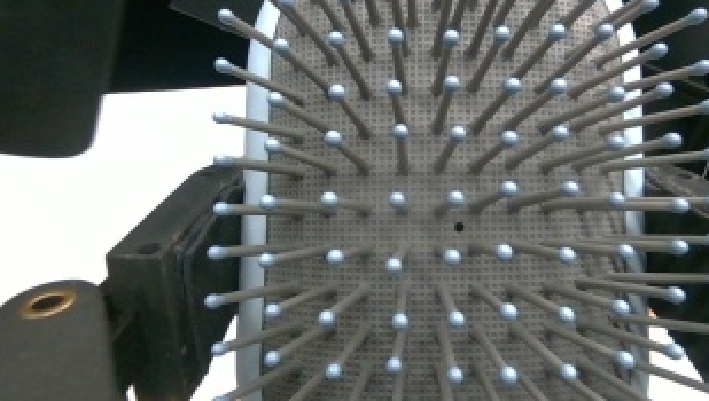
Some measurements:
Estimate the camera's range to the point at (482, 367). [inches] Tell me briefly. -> From the viewpoint of this photo, the point at (482, 367) is 3.2 inches away.
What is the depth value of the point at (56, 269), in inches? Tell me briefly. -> The distance from the camera to the point at (56, 269) is 10.4 inches.
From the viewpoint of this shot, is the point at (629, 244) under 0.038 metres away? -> No
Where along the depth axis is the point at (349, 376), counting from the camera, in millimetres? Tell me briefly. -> The distance between the lens and the point at (349, 376) is 84 millimetres.
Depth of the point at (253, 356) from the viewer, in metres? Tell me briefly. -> The camera is separated from the point at (253, 356) by 0.085 metres.
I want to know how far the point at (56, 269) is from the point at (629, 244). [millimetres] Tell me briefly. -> The distance of the point at (56, 269) from the point at (629, 244) is about 272 millimetres.
